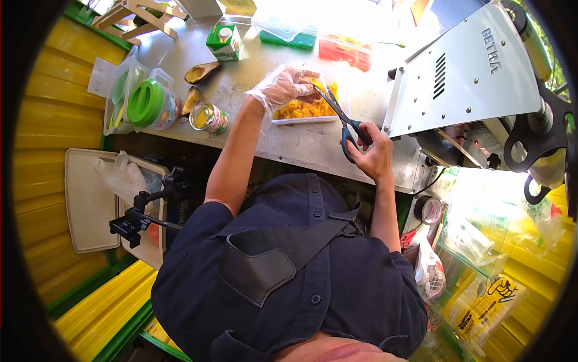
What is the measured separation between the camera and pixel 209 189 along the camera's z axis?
0.361m

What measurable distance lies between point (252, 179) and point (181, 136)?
90.2 centimetres

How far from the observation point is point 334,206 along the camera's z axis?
372mm

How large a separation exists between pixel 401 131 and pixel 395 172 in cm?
16.3

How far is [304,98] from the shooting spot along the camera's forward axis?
38.1 cm

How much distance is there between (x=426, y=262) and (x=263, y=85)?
70.3 centimetres

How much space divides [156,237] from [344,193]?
118.8cm

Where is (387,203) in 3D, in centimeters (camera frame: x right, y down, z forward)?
(20.3, 6.4, 37.8)

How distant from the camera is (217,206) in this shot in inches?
13.07

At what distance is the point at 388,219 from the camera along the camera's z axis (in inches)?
14.94

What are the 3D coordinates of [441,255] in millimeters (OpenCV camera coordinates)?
(569, 316, 515)

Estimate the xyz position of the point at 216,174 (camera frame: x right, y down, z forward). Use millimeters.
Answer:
(-163, -2, 352)

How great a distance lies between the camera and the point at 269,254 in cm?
19.5

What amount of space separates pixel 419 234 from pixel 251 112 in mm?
663

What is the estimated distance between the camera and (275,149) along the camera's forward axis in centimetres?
50.6

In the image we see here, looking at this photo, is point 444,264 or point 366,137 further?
point 444,264

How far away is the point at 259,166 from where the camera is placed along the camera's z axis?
1.359 metres

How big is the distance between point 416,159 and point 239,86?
59.7 cm

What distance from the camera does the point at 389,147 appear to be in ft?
1.210
